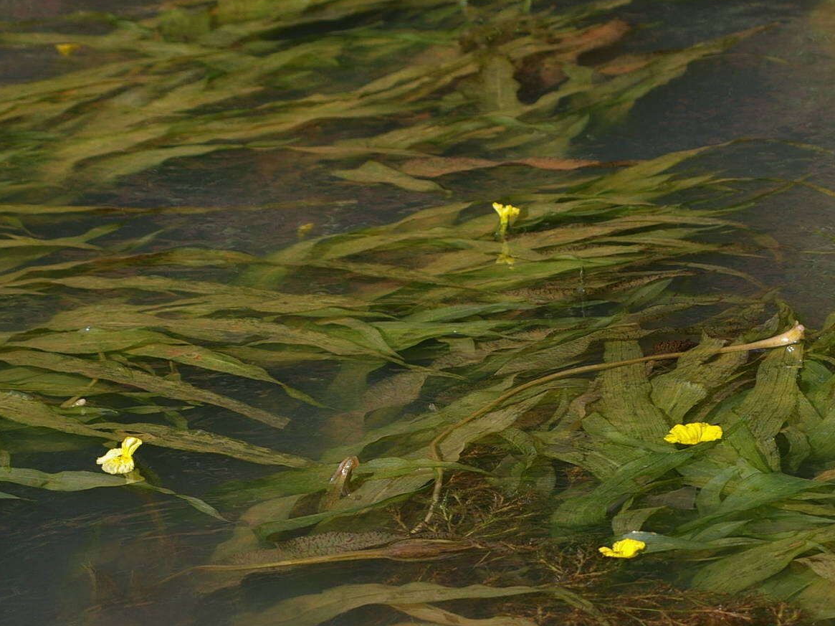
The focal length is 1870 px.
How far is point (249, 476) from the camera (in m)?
1.162
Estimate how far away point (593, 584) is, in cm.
104.7
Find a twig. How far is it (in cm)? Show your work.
Location: (580, 371)
Endpoints: (433, 456), (800, 324)
Size in pixels = √((800 - 433)² + (456 - 324)²) = 390 px
Real size ≈ 25.1 cm
Depth = focal length · real size / size in pixels = 1870 · 25.1 / 390 = 120.4 cm
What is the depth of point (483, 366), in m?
1.258
